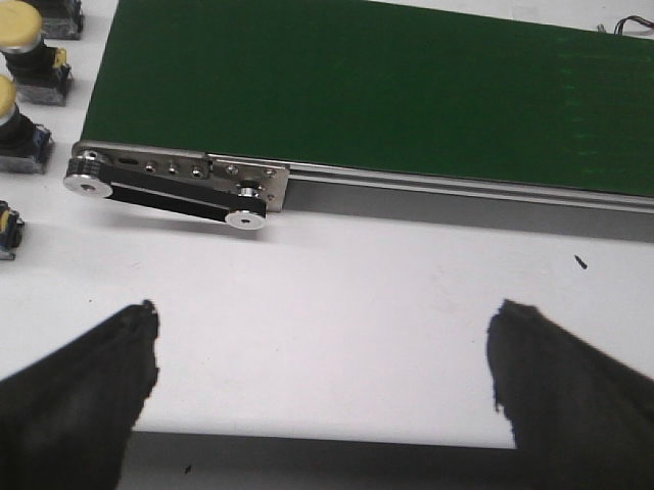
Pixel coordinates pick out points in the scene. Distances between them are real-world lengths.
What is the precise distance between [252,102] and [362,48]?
0.095 m

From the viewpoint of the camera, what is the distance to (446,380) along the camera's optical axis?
355 mm

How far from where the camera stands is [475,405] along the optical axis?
0.351m

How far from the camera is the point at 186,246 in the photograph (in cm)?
36.5

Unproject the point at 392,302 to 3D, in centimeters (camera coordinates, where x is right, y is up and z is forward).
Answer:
(4.8, -5.8, 37.2)

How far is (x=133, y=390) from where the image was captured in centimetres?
10.0

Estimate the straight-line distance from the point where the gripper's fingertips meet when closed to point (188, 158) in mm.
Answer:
229

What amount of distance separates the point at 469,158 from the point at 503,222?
95mm

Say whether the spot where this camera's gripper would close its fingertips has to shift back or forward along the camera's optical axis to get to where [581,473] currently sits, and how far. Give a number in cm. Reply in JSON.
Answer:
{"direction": "back", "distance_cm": 3.4}

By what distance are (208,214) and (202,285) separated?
51 mm

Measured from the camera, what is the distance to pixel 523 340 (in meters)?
0.102

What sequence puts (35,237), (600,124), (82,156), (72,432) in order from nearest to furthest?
1. (72,432)
2. (82,156)
3. (35,237)
4. (600,124)

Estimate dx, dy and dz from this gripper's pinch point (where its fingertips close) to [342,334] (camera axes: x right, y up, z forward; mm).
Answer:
(11, -45, 240)

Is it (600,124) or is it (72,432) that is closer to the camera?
(72,432)

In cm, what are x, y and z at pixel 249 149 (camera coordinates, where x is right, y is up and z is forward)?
(-5.0, 4.8, 32.2)

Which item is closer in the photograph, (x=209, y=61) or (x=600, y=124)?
(x=209, y=61)

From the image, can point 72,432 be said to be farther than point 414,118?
No

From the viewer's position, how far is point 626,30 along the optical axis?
1.726 feet

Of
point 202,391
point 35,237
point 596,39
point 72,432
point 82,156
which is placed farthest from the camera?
point 596,39

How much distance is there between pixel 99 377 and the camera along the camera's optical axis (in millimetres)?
87

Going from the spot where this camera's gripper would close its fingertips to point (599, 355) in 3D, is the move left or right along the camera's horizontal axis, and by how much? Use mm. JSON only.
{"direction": "right", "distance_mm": 48}

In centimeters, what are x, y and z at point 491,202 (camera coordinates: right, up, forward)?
(13.5, 1.8, 42.0)

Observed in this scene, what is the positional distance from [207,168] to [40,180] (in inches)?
5.44

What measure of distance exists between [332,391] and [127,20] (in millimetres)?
290

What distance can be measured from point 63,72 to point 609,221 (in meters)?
0.454

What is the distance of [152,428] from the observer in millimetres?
315

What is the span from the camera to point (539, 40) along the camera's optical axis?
0.399 meters
